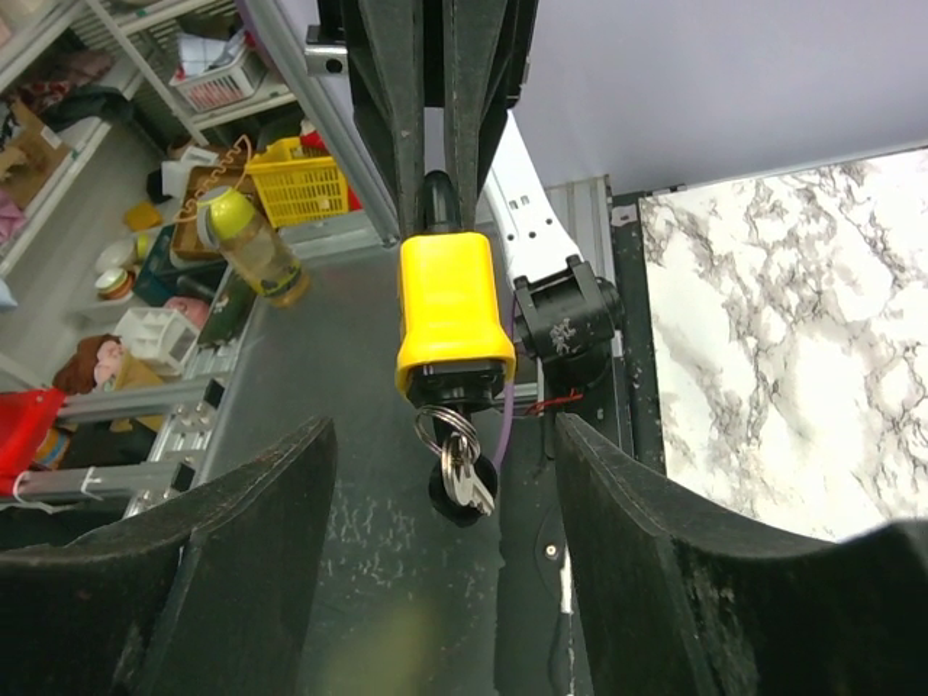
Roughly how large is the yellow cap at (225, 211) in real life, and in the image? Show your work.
True span ≈ 5.7 cm
Edge pixels: (207, 193), (243, 229)
Span in pixels = √((243 − 207)² + (229 − 193)²) = 51 px
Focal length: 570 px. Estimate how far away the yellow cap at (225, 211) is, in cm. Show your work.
Depth = focal length × true span / span in pixels = 570 × 5.7 / 51 = 63.7 cm
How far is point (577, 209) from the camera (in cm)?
72.0
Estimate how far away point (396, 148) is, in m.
0.153
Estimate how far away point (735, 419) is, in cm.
50.5
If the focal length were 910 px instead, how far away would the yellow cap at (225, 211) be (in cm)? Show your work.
Depth = focal length × true span / span in pixels = 910 × 5.7 / 51 = 101.7 cm
